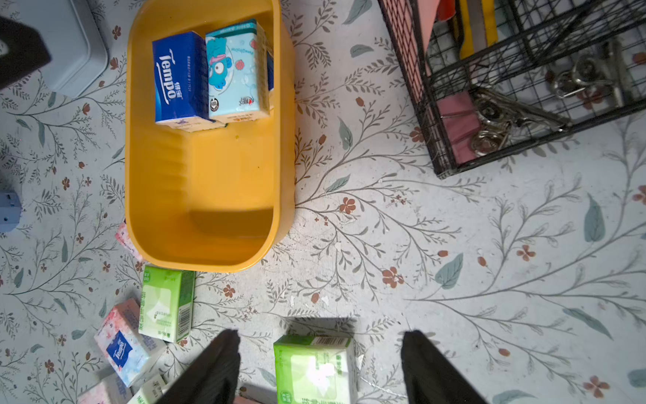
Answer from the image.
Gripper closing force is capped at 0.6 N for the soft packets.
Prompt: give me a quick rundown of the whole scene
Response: A table covered in a leafy floral print holds a yellow bin with a couple of small packets in it. More green and pink-white packets lie near the bottom, with a gripper's dark fingers around a green one. A black mesh basket with metal items sits at the top right.

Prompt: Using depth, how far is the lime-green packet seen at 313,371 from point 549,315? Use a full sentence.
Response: The distance separating the lime-green packet seen at 313,371 and point 549,315 is roughly 0.204 m.

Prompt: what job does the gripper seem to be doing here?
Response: It seems to be picking up small packets, probably to put them in the yellow bin.

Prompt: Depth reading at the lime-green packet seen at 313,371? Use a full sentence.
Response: The lime-green packet seen at 313,371 sits 0.227 m from the camera.

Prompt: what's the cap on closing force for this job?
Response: The closing force is capped at 0.6 N.

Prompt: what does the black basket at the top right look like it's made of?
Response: It looks like black metal wire mesh.

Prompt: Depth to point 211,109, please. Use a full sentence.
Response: The distance from the camera to point 211,109 comes out to 0.229 m.

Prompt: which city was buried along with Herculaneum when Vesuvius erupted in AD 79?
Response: Pompeii

